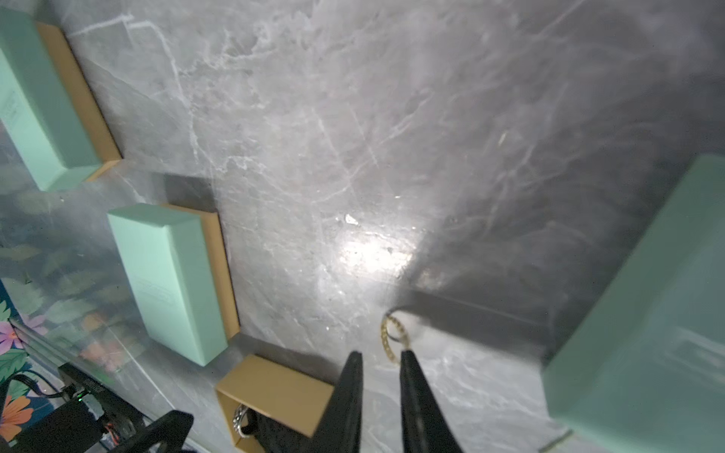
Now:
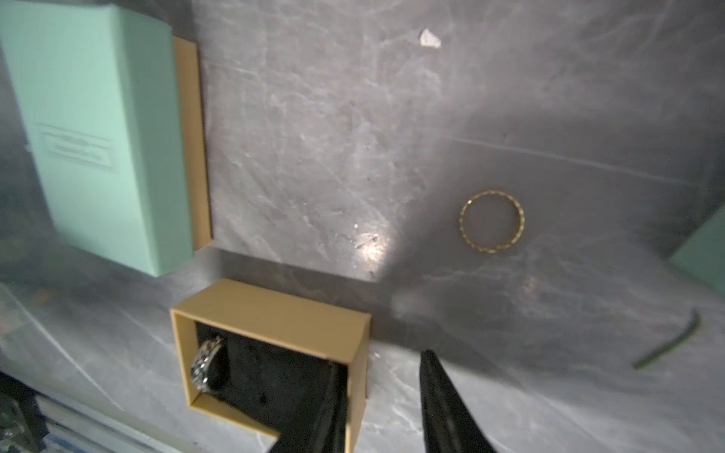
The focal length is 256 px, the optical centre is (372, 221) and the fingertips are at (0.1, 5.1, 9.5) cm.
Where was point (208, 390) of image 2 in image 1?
[243, 435]
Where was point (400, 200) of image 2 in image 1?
[352, 315]
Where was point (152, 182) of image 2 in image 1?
[196, 310]
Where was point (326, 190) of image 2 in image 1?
[305, 304]
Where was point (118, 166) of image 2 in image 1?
[176, 304]
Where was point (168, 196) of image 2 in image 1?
[207, 315]
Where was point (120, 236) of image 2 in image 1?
[182, 342]
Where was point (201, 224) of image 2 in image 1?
[231, 322]
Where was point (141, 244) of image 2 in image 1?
[193, 348]
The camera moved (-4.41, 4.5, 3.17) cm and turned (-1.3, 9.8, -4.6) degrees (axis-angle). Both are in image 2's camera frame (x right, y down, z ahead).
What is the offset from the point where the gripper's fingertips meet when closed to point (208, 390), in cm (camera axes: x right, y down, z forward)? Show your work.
In image 1: (243, 435)
Lens distortion: small, but non-square pixels can throw off triangulation
Estimated depth ≈ 10.3 cm
Right of the camera ≈ -6.7 cm
Down from the camera ≈ 6.4 cm
From the fingertips = (right, down, depth) - fingertips = (-6.7, 6.4, 10.3) - (0.1, 5.1, 9.5) = (-6.8, 1.3, 0.8) cm
Between the fingers? no
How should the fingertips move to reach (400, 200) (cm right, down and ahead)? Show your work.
In image 1: (352, 315)
Lens distortion: small, but non-square pixels can throw off triangulation
Estimated depth ≈ 9.0 cm
Right of the camera = (x - centre x) × depth / focal length = (400 - 372) × 9.0 / 256 = 1.0 cm
Down from the camera = (y - centre y) × depth / focal length = (200 - 221) × 9.0 / 256 = -0.7 cm
From the fingertips = (right, down, depth) - fingertips = (1.0, -0.7, 9.0) - (0.1, 5.1, 9.5) = (0.9, -5.8, -0.5) cm
Between the fingers? no
